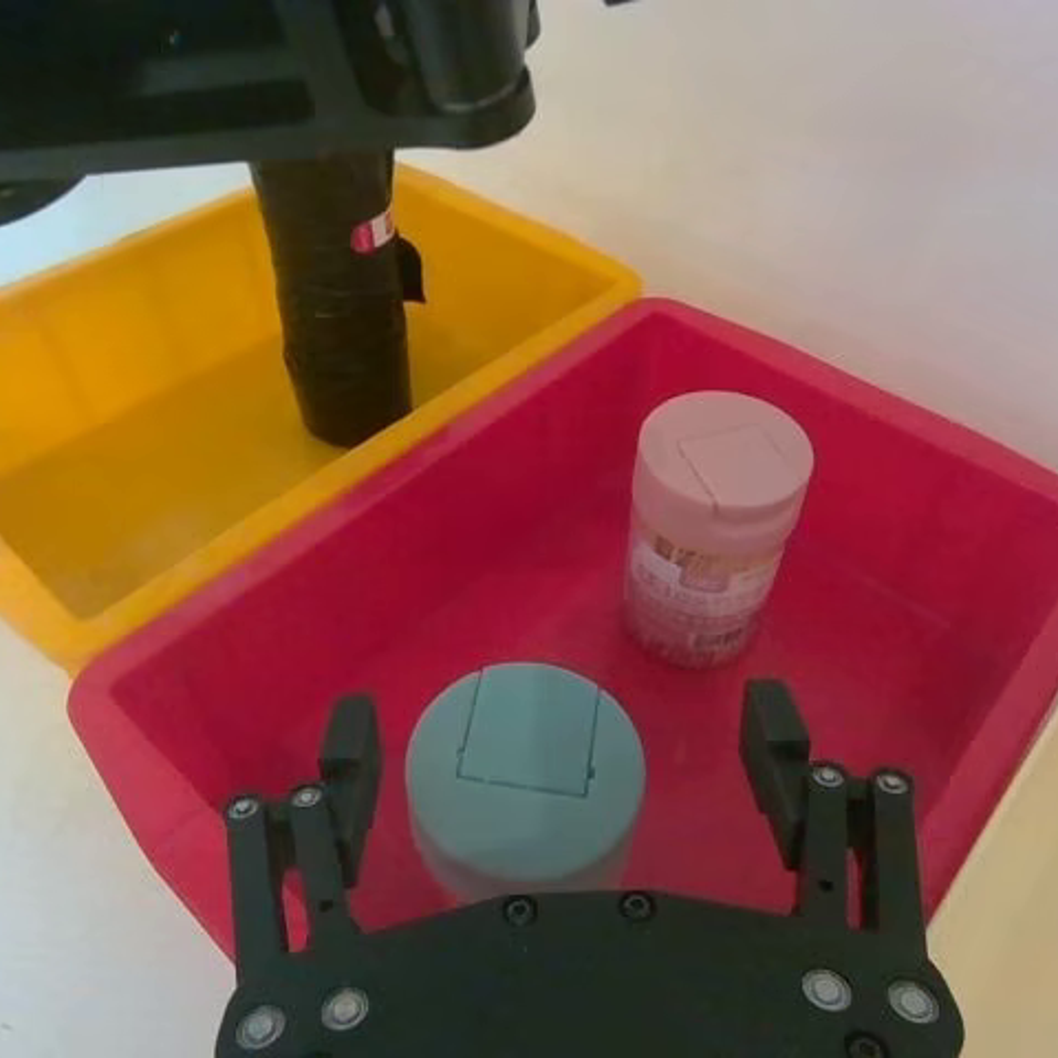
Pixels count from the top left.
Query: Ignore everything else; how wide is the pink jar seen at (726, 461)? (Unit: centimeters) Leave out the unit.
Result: 4.3
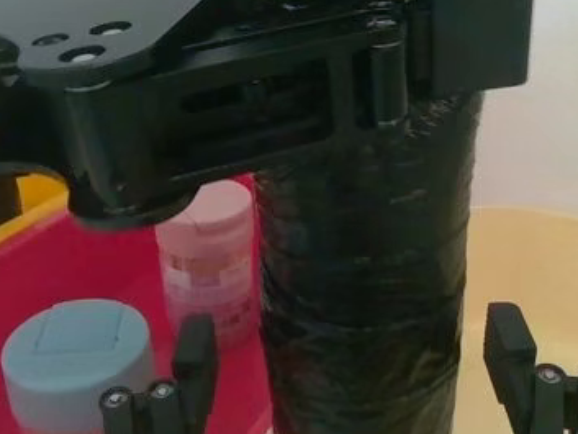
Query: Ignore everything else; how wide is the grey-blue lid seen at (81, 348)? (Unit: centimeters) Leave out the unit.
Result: 4.7
